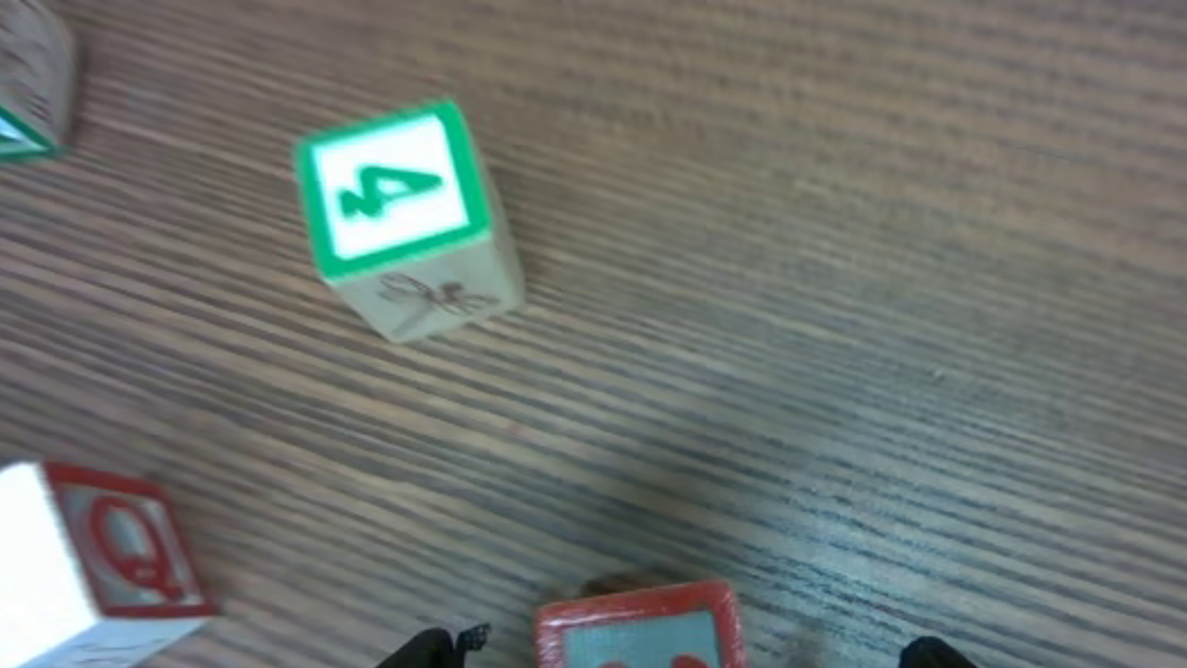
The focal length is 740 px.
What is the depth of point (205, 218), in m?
0.16
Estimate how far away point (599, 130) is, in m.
0.17
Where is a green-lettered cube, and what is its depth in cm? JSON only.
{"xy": [417, 261], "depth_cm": 12.4}
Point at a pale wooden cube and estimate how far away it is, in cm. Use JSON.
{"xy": [96, 596], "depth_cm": 11.0}
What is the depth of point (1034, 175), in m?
0.16
